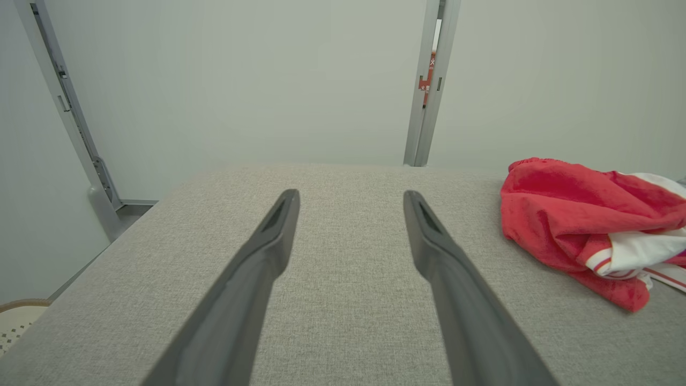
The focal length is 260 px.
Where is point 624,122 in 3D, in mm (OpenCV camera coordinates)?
(854, -188, 745)

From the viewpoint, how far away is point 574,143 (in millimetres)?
780

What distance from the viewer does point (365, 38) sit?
65.2 cm

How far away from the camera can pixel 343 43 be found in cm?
65.8

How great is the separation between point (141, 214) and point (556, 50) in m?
1.348

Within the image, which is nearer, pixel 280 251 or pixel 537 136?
pixel 280 251

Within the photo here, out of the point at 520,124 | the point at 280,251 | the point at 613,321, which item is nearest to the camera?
the point at 280,251

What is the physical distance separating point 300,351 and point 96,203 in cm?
70.7

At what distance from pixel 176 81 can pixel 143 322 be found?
2.259 ft

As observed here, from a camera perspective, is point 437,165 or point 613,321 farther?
point 437,165

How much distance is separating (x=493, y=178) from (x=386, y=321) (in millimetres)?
356

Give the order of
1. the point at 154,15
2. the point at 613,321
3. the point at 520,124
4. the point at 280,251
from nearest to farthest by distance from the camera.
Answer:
the point at 280,251 → the point at 613,321 → the point at 154,15 → the point at 520,124

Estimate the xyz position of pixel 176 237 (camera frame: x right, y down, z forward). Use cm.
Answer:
(-19.8, 6.4, 30.8)

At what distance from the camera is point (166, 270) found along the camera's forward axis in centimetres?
26.3

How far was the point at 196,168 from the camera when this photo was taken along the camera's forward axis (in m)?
0.820

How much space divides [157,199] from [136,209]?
100 millimetres

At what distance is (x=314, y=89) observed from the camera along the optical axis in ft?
2.331

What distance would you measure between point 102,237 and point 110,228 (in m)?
0.027

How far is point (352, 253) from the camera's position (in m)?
0.282

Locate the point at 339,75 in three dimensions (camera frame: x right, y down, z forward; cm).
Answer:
(-0.7, -29.3, 69.5)

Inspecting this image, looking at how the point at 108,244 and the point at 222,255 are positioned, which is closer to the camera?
the point at 222,255

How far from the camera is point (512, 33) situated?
642 mm

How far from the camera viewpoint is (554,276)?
0.260 metres
